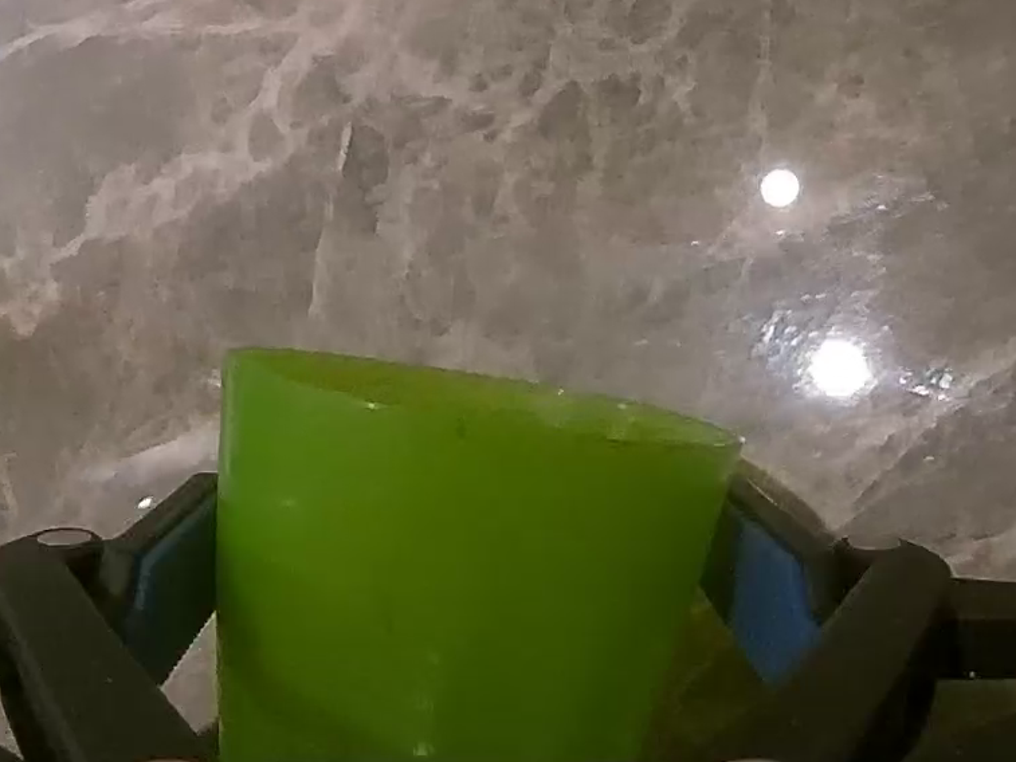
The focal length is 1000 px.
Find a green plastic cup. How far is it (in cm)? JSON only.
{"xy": [459, 574], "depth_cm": 9.6}
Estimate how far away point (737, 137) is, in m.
0.183
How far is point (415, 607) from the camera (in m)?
0.096
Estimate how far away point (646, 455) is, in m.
0.099
